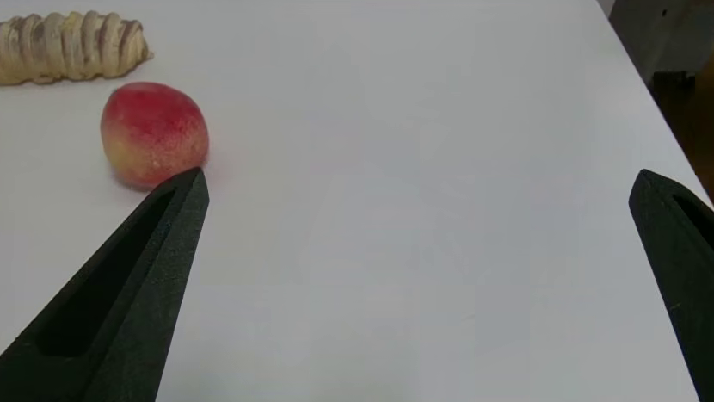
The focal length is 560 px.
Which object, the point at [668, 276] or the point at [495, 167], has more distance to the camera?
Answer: point at [495, 167]
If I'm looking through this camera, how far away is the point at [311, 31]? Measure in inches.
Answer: 22.5
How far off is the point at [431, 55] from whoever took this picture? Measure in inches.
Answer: 21.6
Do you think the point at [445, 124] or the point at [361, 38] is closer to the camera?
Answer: point at [445, 124]
